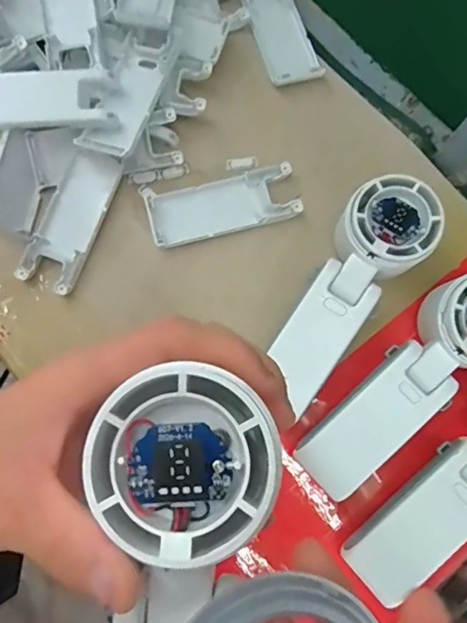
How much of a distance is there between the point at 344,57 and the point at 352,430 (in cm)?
28.3

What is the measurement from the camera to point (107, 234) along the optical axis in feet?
1.137

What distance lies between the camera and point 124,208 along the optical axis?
0.354 meters

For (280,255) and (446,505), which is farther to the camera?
(280,255)

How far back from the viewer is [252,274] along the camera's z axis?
0.353 meters

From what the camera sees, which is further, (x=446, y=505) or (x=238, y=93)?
(x=238, y=93)

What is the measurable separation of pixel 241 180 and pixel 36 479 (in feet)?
0.853

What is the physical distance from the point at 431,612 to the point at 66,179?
1.086 feet

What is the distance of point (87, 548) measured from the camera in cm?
13.6

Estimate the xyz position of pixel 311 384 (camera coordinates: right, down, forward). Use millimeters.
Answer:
(48, 45, 311)

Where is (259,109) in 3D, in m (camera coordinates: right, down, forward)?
(0.019, -0.153, 0.375)

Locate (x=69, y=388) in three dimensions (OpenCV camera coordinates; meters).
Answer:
(-0.054, 0.025, 0.161)

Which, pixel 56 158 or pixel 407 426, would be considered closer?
pixel 407 426

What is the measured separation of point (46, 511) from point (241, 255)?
23.9cm

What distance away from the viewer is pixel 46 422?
15.7 centimetres

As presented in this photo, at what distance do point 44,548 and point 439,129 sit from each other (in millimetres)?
380

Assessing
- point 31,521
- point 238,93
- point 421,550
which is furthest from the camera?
point 238,93

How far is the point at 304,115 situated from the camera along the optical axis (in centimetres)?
37.9

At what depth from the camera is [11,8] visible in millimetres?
350

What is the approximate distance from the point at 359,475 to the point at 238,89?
28.5cm

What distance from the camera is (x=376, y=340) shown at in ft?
1.125

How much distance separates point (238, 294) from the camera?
351 mm

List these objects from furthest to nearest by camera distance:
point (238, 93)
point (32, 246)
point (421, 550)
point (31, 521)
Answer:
point (238, 93) > point (32, 246) > point (421, 550) > point (31, 521)
